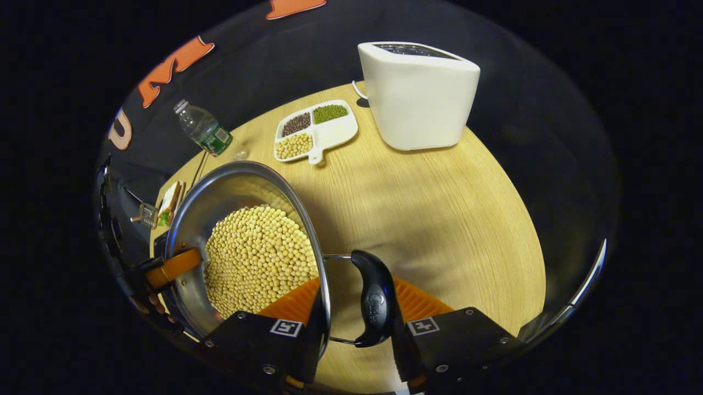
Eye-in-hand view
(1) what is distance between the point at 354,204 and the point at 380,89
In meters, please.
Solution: They're about 0.158 m apart.
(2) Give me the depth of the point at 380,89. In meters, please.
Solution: It's roughly 0.152 m from the lens.
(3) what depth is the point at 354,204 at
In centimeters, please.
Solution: That's 21.9 cm.
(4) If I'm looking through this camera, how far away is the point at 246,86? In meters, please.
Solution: Roughly 0.350 m from the viewpoint.
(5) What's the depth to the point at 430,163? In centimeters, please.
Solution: Somewhere near 22.1 cm.
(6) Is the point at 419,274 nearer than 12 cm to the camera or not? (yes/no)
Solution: No
